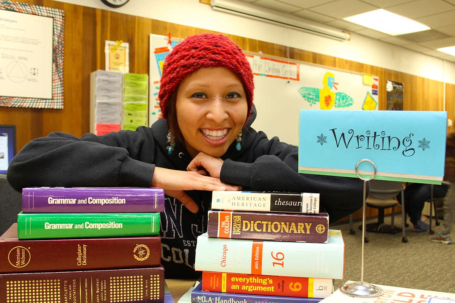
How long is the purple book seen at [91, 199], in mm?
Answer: Approx. 230 mm
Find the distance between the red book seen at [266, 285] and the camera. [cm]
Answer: Approx. 94.3 cm
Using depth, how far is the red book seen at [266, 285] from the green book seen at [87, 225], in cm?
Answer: Approx. 31.1 cm
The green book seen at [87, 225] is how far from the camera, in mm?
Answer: Approx. 917 mm
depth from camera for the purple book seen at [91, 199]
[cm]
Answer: Approx. 92.6 cm
